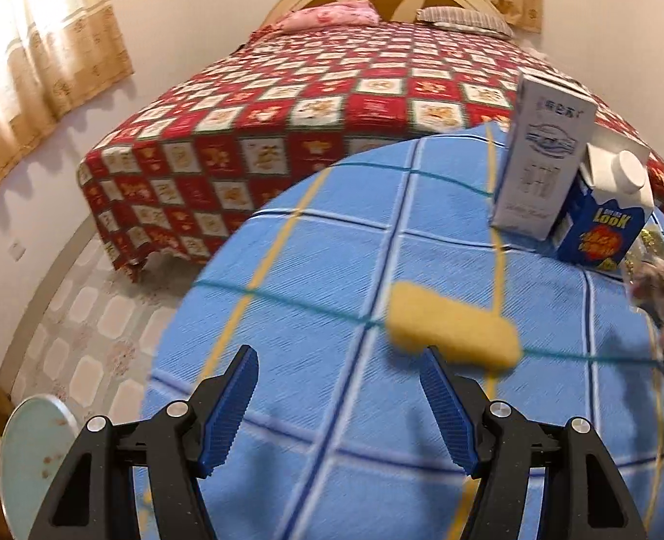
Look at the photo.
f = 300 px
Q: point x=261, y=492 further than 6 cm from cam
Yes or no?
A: yes
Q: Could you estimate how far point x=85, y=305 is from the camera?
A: 101.6 cm
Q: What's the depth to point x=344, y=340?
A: 16.9 cm
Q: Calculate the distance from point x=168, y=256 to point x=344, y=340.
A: 117.2 cm
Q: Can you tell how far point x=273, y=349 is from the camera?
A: 16.7 cm
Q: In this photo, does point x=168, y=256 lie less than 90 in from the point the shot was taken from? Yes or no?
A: yes
